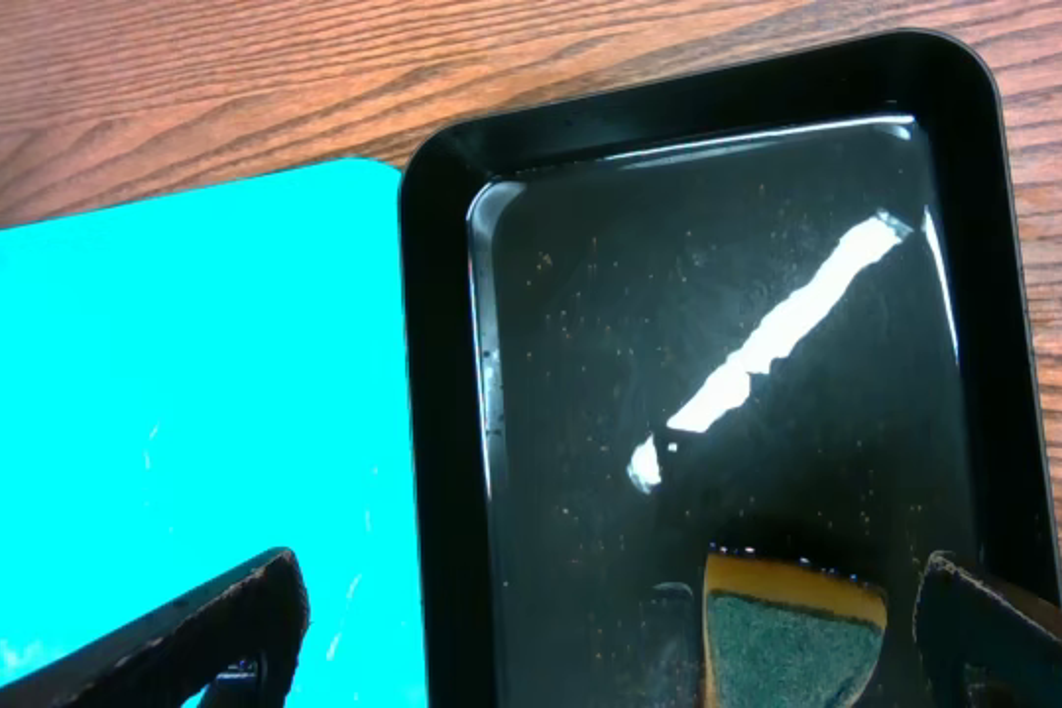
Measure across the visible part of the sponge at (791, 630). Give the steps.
True size ~ 5.4 cm
Edges: (705, 630), (884, 630)
Size in pixels = 884 - 705 = 179 px
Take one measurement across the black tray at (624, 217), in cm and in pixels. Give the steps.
True size ~ 18.9 cm
Edges: (414, 431), (1030, 352)
Size in pixels = sqrt((1030 - 414)**2 + (431 - 352)**2) = 621 px
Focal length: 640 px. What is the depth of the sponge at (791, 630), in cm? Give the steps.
Depth = focal length * true size / size in pixels = 640 * 5.4 / 179 = 19.3 cm
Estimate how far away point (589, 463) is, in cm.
23.5
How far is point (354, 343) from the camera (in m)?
0.266
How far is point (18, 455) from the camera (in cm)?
31.7
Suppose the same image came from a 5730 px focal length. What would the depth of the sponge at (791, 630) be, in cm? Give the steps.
Depth = focal length * true size / size in pixels = 5730 * 5.4 / 179 = 172.9 cm
